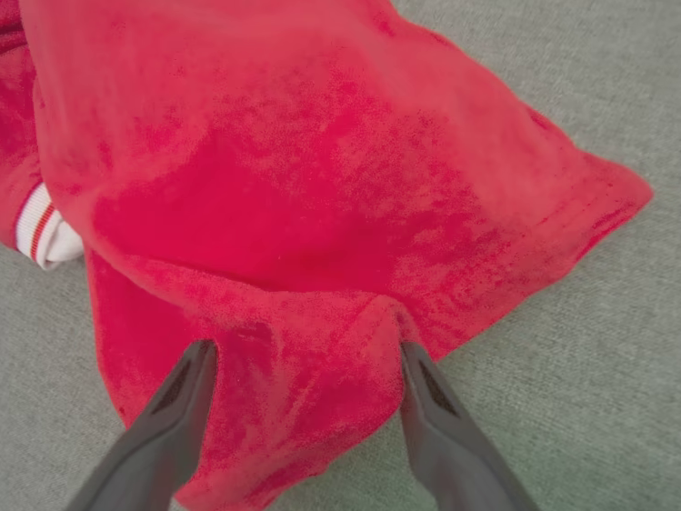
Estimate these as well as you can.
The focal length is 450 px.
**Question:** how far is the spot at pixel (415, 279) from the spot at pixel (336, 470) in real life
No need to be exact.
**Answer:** 6 centimeters.

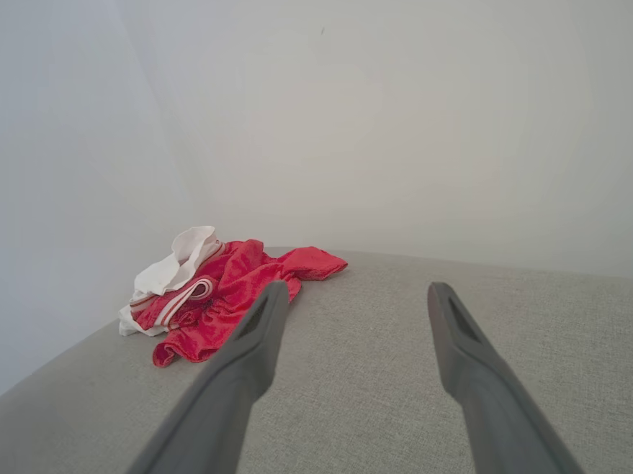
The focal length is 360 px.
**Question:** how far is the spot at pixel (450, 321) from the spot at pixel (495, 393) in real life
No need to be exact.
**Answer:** 2 centimeters.

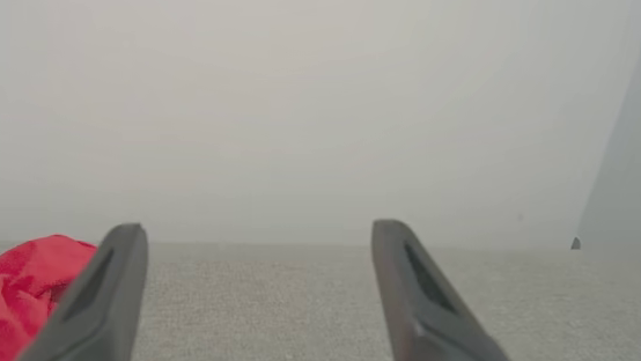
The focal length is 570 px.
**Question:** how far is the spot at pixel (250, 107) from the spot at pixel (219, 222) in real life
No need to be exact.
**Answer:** 15 centimeters.

